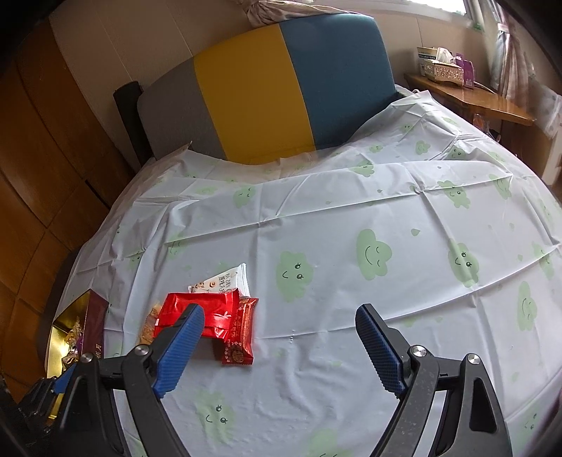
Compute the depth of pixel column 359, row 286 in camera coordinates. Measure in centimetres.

22.4 centimetres

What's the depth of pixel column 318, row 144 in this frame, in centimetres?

78.1 centimetres

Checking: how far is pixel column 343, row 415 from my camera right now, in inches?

5.8 inches

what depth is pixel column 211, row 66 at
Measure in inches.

23.7 inches

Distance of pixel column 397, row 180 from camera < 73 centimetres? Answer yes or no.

yes

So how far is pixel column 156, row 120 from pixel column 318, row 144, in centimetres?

74.5 centimetres

